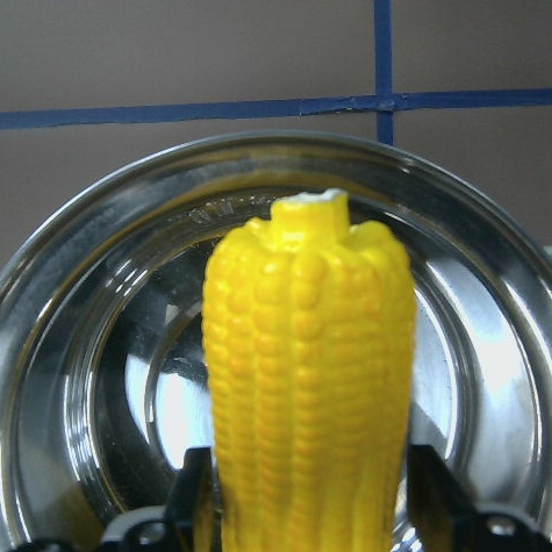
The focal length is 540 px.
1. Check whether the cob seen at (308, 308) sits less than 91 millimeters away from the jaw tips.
Yes
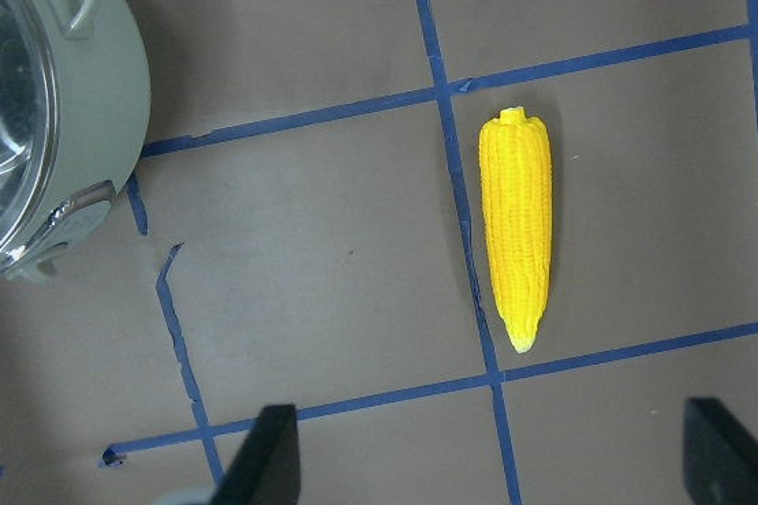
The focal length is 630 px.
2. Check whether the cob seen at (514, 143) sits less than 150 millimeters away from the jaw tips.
No
